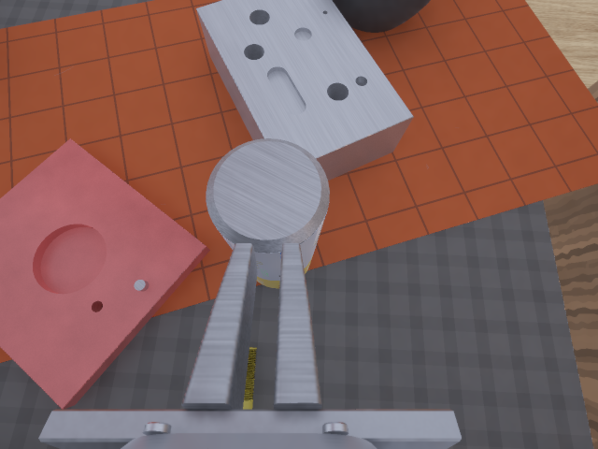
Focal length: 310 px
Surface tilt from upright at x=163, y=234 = 90 degrees
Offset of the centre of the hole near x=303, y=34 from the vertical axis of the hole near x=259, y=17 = 0.041 m
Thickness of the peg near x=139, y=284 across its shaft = 0.008 m
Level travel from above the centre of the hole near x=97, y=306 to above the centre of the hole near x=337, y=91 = 0.240 m
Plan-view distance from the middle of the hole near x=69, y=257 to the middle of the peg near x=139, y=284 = 0.062 m
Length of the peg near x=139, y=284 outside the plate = 0.006 m
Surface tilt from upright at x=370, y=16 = 23 degrees
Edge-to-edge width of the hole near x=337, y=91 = 0.017 m
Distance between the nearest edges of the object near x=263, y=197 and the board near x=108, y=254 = 0.030 m
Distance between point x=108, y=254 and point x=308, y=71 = 0.213 m
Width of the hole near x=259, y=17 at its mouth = 0.018 m
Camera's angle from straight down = 18 degrees
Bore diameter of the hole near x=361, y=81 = 0.010 m
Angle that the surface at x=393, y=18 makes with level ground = 66 degrees
